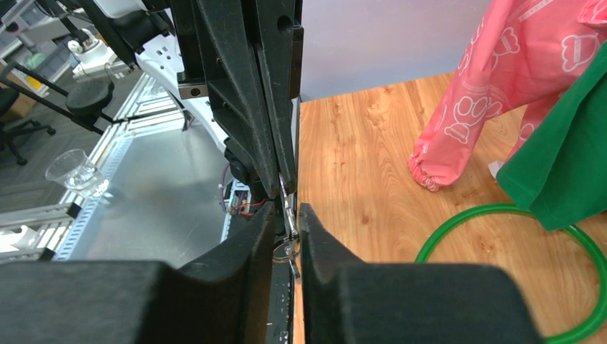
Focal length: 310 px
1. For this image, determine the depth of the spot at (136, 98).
Around 99.7 cm
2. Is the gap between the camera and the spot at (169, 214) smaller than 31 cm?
No
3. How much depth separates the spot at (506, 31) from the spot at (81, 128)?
Around 235.8 cm
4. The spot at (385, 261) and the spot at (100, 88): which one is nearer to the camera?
The spot at (385, 261)
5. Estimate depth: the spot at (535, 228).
Around 41.8 cm
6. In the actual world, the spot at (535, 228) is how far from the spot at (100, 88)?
Around 192.9 cm
